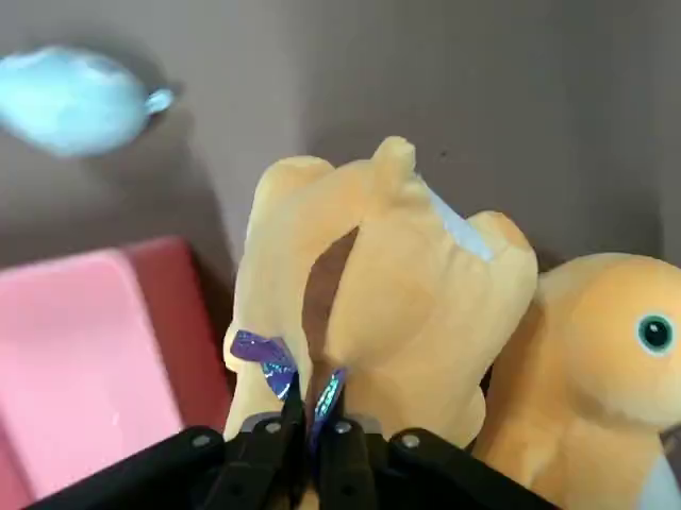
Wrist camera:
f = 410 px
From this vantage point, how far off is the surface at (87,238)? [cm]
33.4
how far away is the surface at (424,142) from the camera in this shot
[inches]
12.2
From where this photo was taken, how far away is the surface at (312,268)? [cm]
14.0
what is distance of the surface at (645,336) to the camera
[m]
0.226
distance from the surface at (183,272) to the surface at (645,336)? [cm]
30.1
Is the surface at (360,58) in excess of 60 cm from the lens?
No
